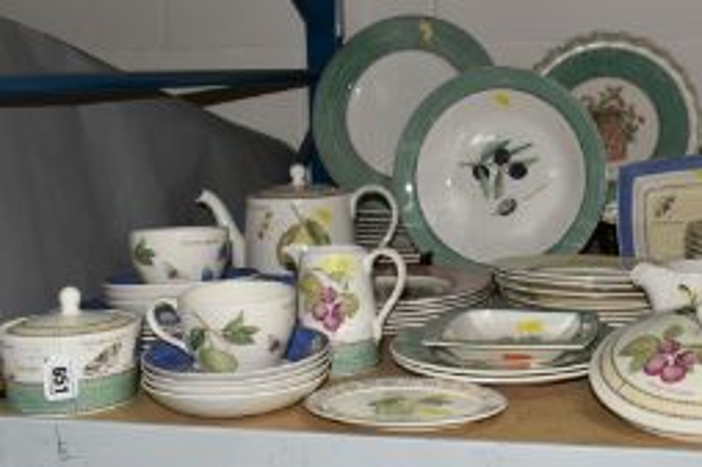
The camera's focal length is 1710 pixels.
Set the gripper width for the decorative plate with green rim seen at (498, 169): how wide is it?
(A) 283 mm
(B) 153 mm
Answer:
(A)
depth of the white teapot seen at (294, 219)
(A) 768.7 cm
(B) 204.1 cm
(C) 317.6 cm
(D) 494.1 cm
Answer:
(B)
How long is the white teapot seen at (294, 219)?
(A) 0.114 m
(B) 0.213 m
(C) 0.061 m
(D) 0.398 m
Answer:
(B)
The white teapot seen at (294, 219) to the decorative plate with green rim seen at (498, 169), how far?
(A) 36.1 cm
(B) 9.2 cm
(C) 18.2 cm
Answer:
(A)
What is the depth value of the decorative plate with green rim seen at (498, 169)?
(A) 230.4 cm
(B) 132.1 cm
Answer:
(A)
